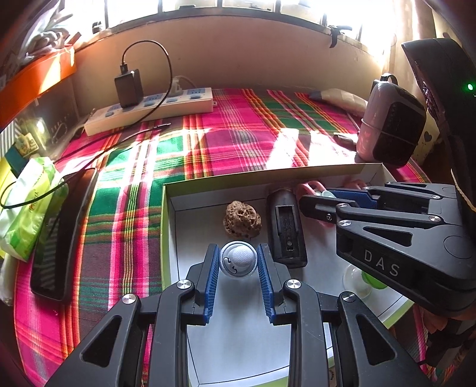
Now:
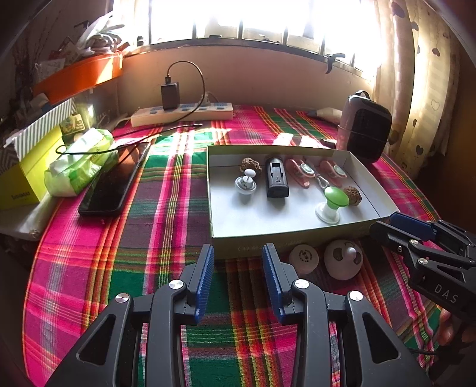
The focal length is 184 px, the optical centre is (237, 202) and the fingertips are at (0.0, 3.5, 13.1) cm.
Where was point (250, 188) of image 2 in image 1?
[243, 273]
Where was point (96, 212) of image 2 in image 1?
[46, 297]
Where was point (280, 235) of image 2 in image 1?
out of view
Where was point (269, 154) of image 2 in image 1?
[273, 184]
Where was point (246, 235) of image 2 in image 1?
out of view
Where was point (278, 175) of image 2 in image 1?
[289, 236]
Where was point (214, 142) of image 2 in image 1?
[184, 157]
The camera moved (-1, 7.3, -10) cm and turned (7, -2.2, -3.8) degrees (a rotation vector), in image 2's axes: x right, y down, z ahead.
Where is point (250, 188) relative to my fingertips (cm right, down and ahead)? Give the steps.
Same point in image 1: (243, 273)
Lens distortion: small
Without the rotation = (243, 273) rotated by (-7, 2.2, 3.8) degrees = (245, 301)
Parallax in y = 301 - 188 = 113 px
Pixels from centre = 301 - 202 = 99 px
Depth = (focal length × move down - pixels from centre × move ahead) / parallax = (184 × 7.3 - 99 × (-10)) / 113 = (1343.2 - (-990)) / 113 = 2333.2 / 113 = 20.6 cm
Right of the camera = (x - centre x) × depth / focal length = (250 - 237) × 20.6 / 184 = 1.5 cm
Down from the camera = (y - centre y) × depth / focal length = (188 - 202) × 20.6 / 184 = -1.6 cm
Offset = (right, down, depth) - fingertips = (1.5, -1.6, 20.6) - (0.0, 3.5, 13.1) = (1.5, -5.1, 7.5) cm
Would closing now pinch that exact spot? no
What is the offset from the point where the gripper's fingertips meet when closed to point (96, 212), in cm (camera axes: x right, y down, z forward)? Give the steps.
Same point in image 1: (46, 297)
Lens distortion: too large to triangulate
Estimated depth ≈ 17.5 cm
Right of the camera ≈ -17.3 cm
Down from the camera ≈ 1.3 cm
Offset = (right, down, depth) - fingertips = (-17.3, 1.3, 17.5) - (0.0, 3.5, 13.1) = (-17.3, -2.2, 4.4) cm
Would closing now pinch that exact spot? no
